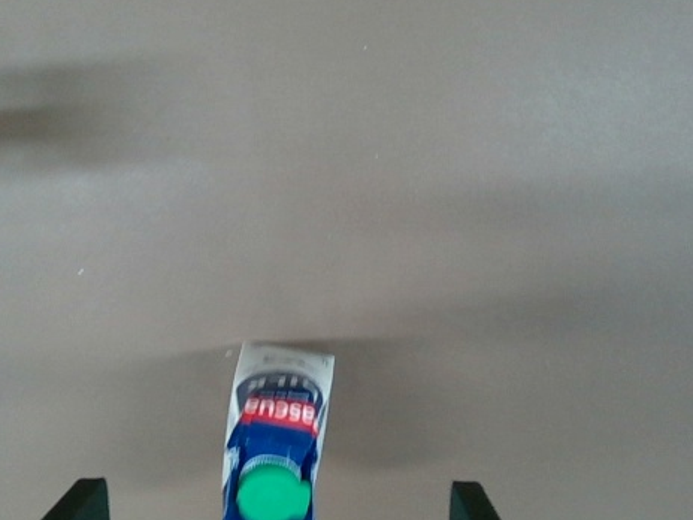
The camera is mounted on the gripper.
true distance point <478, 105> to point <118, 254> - 11.8 inches
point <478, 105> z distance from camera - 17.6 inches
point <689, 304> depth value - 19.0 inches
